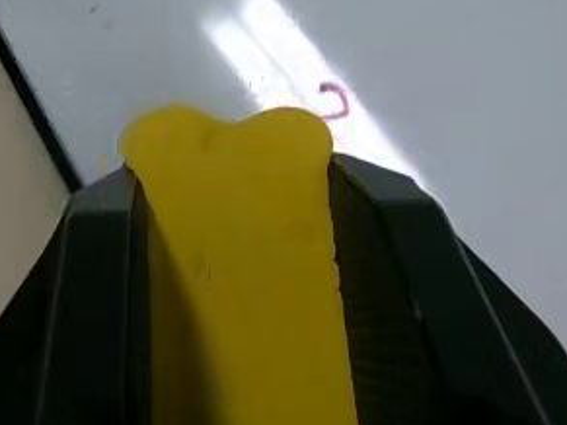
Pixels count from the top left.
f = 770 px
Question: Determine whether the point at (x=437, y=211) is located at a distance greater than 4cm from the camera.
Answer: Yes.

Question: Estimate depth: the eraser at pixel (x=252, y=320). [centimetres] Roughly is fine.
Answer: 10cm.

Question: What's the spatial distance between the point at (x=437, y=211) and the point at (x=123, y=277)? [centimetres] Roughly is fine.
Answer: 3cm.

